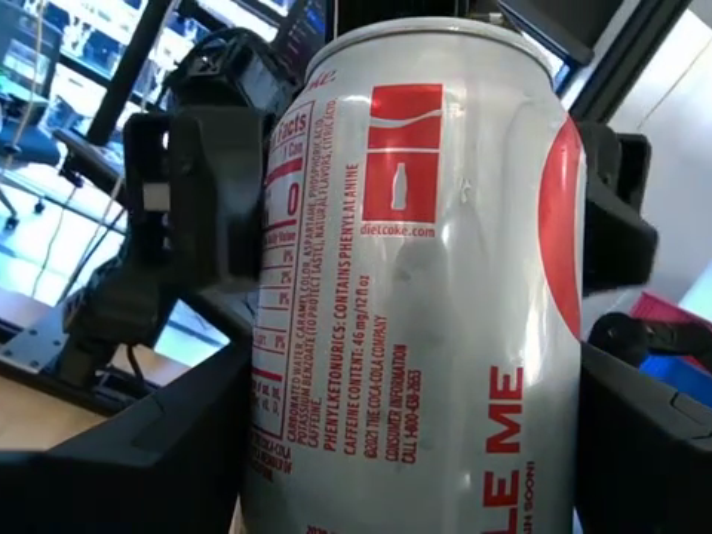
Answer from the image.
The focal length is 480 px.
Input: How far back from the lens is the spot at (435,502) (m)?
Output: Its depth is about 0.067 m.
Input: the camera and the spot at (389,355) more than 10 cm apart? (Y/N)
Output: N
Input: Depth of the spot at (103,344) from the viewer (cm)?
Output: Approximately 55.1 cm.
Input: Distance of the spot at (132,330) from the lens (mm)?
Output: 528 mm.
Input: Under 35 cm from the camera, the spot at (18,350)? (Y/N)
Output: N
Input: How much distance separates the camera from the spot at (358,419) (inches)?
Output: It's roughly 2.8 in from the lens.
